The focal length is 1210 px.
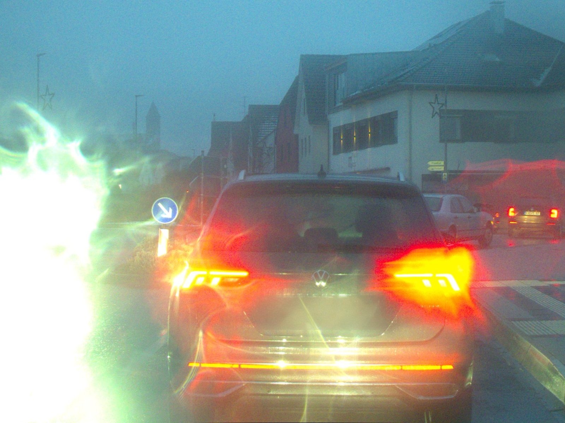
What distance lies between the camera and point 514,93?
63994mm

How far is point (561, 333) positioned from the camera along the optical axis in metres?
11.7

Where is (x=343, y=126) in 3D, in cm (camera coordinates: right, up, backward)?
(389, 539, -7668)

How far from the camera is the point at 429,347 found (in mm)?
6481

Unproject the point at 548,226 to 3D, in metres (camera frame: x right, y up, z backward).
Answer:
(8.64, -0.50, -39.24)

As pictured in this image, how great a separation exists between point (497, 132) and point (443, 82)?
4.00 m

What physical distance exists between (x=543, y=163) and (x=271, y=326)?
59476mm

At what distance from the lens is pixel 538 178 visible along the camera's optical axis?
64279 mm

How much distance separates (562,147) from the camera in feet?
208

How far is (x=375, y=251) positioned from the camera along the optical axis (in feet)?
21.3

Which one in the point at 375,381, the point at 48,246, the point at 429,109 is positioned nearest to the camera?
the point at 375,381

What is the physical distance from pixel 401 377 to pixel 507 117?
5911 cm

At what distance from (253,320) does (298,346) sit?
275 millimetres

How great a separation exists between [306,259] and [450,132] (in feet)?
190

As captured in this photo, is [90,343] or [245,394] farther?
[90,343]

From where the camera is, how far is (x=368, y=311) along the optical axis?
21.4ft

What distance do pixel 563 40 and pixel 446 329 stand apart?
217ft

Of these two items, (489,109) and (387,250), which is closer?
(387,250)

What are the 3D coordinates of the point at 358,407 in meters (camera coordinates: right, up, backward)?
(0.40, -1.03, -6.41)

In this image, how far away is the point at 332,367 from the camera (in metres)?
6.42

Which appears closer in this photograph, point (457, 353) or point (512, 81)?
point (457, 353)

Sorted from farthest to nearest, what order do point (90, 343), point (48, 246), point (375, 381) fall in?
point (48, 246)
point (90, 343)
point (375, 381)

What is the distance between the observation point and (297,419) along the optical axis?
6.40 meters
